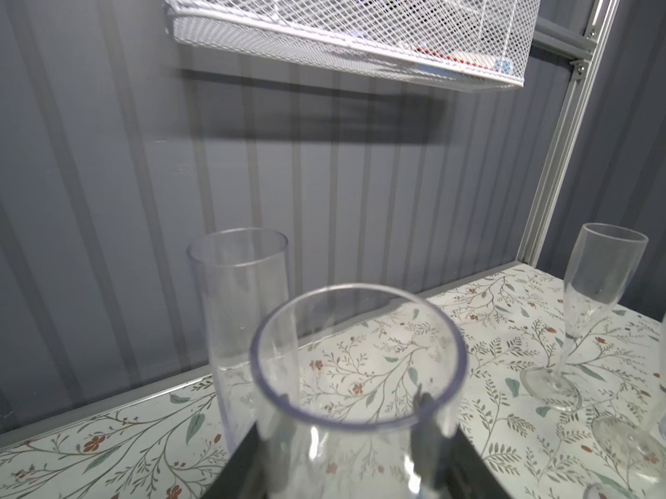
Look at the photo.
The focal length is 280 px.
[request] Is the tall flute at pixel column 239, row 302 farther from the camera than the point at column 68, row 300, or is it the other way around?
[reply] The point at column 68, row 300
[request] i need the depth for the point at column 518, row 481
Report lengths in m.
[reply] 0.262 m
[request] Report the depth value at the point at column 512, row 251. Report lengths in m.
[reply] 0.728 m
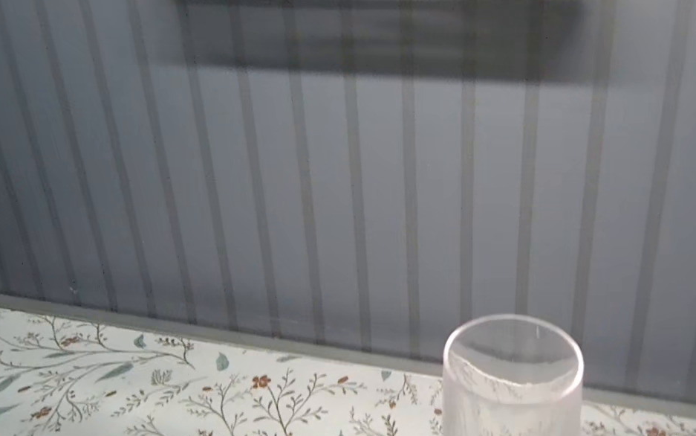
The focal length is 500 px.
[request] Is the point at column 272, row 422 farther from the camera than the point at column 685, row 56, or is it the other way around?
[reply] The point at column 272, row 422
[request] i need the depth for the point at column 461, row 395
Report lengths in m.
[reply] 0.188 m
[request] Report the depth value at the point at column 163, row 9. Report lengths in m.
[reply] 0.531 m
